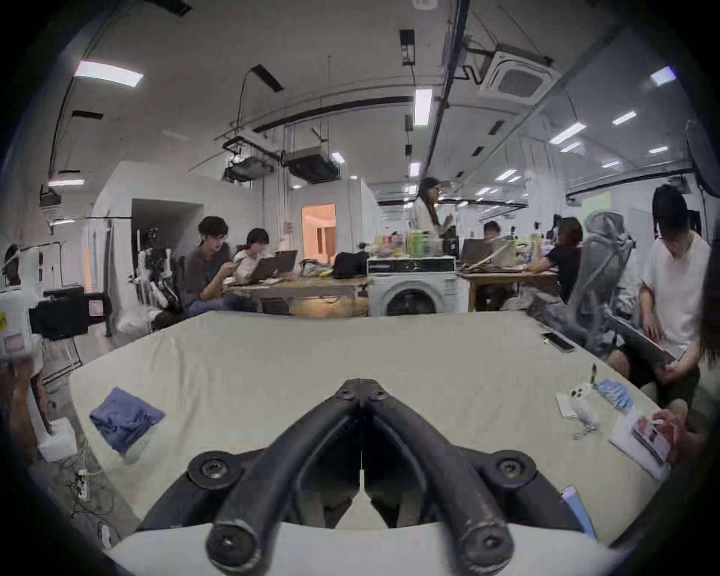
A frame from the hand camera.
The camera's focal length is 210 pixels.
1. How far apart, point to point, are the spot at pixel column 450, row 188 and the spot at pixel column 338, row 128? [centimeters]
496.6 cm.
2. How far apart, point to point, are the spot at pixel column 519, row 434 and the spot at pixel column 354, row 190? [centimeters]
668.9 cm.
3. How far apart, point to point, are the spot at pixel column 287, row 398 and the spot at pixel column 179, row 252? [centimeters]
597.1 cm.
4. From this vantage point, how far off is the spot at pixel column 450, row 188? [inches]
302.1 in.
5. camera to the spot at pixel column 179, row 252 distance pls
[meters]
4.196 m.
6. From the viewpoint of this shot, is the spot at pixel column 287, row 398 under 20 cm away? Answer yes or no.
No.
